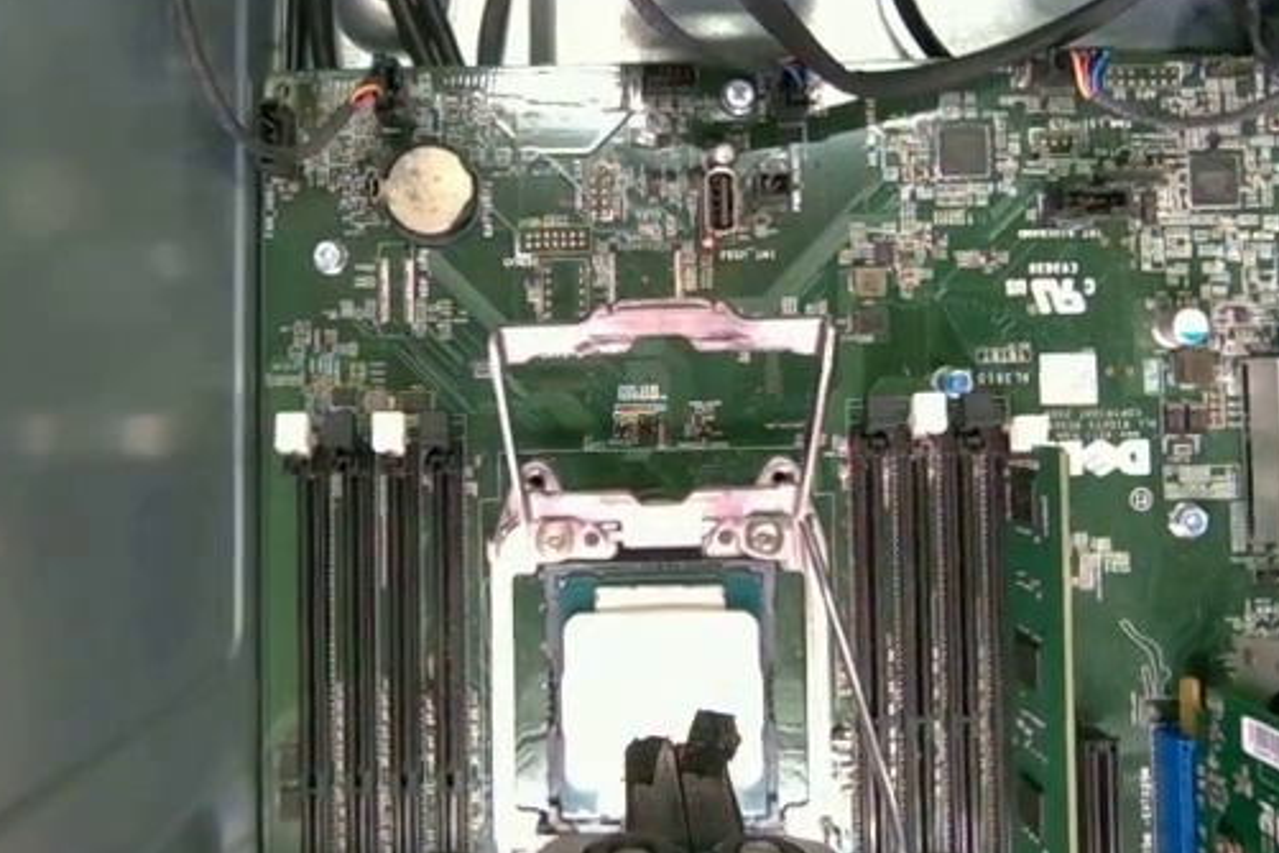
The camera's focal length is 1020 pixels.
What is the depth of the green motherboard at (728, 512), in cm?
23.1
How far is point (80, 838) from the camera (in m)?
0.16
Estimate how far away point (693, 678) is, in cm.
22.1
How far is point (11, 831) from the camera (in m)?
0.14
